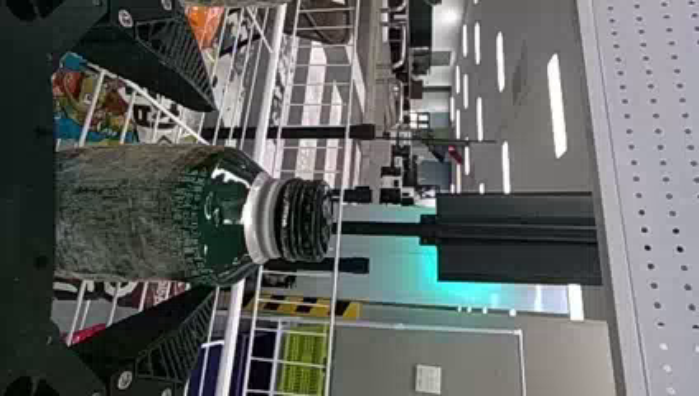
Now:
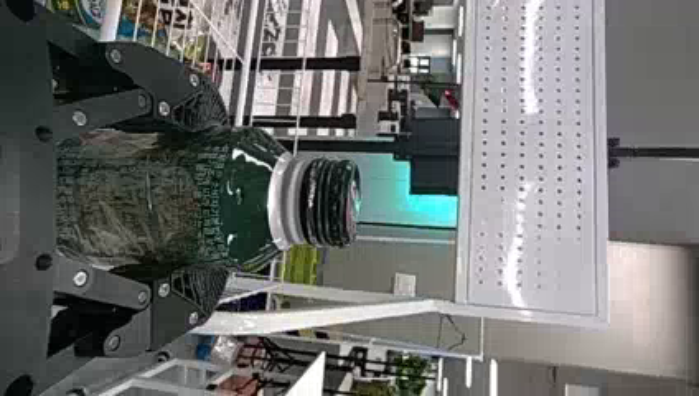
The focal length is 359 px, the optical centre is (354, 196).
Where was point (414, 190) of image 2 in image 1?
[443, 276]
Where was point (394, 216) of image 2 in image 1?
[416, 297]
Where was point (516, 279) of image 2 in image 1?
out of view
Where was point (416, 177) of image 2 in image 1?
[445, 262]
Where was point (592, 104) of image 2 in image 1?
out of view
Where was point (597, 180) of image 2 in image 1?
out of view
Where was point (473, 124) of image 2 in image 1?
[633, 289]
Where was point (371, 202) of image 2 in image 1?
[388, 281]
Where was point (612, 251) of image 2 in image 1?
hidden
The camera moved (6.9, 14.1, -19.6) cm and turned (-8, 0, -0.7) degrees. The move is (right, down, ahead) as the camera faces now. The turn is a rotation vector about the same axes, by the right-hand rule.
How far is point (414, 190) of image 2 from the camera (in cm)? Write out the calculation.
In image 1: (443, 276)
Lens distortion: small
Corrected for the turn = (443, 276) rotated by (8, 0, 0.7) degrees = (440, 226)
Disparity in y = 226 - 190 = 36 px
Pixels from centre = 226 - 196 = 30 px
Depth = (focal length * move down - pixels from centre * move ahead) / disparity = (359 * 14.1 - 30 * (-19.6)) / 36 = (5061.9 - (-588)) / 36 = 5649.9 / 36 = 156.9 cm
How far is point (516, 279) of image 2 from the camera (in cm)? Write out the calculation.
In image 1: out of view, so can't triangulate
Estimated depth ≈ 46.3 cm
